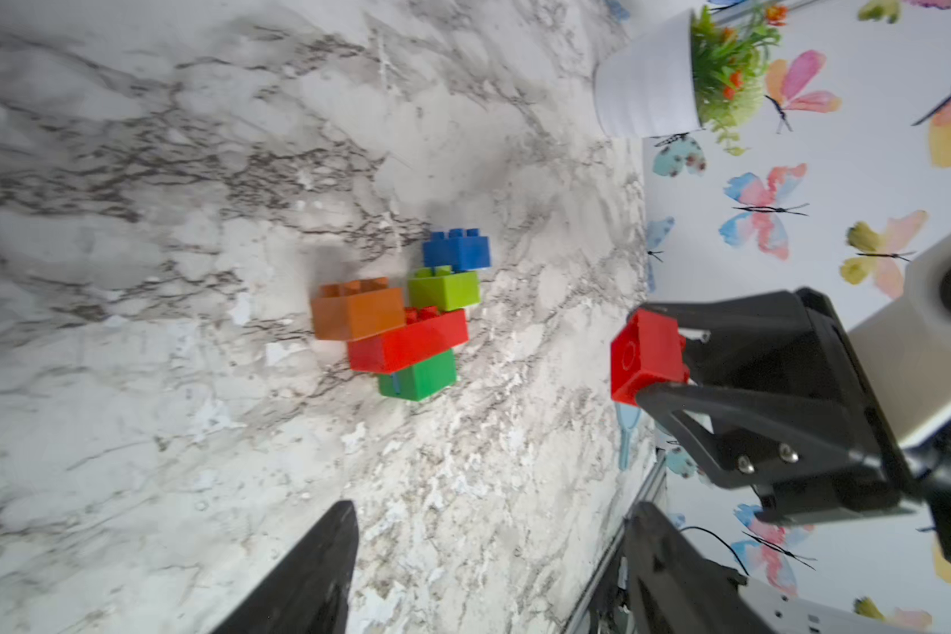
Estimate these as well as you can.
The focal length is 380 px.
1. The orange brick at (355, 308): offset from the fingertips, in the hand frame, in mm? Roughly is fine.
left 61, then up 6, then forward 91
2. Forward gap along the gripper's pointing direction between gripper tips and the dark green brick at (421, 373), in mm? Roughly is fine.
105
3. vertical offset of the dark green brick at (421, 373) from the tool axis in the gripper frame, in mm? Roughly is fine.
down 38
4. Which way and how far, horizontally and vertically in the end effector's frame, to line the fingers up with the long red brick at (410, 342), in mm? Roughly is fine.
left 42, then down 21
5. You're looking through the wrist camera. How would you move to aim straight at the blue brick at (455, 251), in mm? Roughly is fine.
left 21, then up 7
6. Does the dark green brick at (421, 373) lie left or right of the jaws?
left
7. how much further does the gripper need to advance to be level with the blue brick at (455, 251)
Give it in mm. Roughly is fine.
159
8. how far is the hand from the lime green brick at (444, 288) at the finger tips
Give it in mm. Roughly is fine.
140
